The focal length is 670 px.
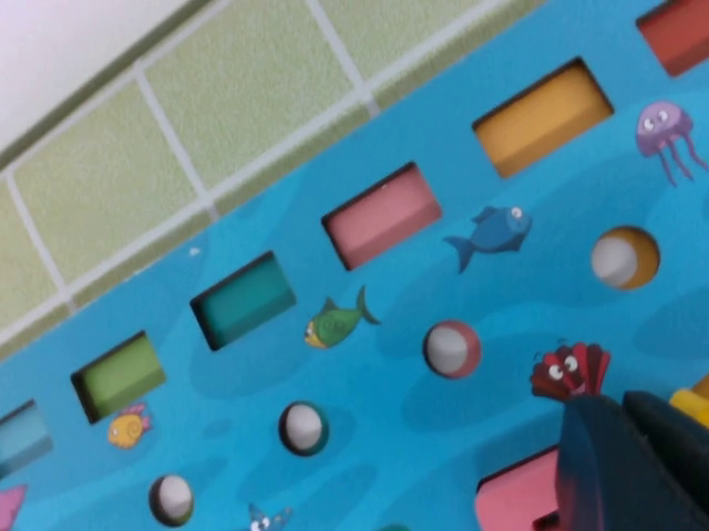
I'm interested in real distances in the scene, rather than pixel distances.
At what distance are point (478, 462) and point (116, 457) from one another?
0.280ft

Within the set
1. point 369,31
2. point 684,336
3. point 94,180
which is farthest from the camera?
point 94,180

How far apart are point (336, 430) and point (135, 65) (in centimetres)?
10.4

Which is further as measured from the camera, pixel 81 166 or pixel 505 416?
pixel 81 166

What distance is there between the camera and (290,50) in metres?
0.156

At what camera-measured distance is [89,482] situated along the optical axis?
16.4cm

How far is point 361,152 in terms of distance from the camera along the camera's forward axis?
0.144 metres

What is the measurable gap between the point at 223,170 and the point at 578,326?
0.087 metres

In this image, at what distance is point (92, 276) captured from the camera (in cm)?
17.2

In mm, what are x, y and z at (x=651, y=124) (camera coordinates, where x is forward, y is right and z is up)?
(127, 55, 28)

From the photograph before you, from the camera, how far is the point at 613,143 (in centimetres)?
12.9

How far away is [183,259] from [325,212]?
3.6 centimetres

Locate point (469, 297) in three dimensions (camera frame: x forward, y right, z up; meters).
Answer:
(0.137, 0.023, -0.005)

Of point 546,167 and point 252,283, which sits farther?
point 252,283

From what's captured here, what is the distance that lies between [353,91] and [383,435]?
7.6cm

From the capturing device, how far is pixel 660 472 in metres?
0.087

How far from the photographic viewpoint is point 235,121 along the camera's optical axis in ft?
0.524

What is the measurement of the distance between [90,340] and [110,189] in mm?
38

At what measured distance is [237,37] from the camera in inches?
6.32

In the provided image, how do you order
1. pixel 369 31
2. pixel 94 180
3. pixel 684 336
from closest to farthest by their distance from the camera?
pixel 684 336 → pixel 369 31 → pixel 94 180

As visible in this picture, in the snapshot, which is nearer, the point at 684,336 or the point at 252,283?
the point at 684,336

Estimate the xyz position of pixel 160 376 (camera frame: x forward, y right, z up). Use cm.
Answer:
(16.1, -4.7, -2.5)

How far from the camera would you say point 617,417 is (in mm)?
102
